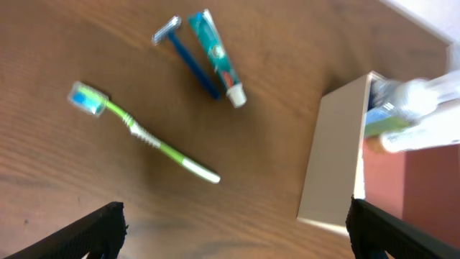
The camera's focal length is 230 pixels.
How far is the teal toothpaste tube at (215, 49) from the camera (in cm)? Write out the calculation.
True size ≈ 14.3 cm
Edge pixels: (197, 13), (243, 104)
Size in the image = √((243 − 197)² + (104 − 13)²) = 102 px
Distance from the camera = focal length × true size / size in the image = 230 × 14.3 / 102 = 32.2 cm
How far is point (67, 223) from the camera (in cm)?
22.5
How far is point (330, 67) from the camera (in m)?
0.394
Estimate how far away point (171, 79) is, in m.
0.295
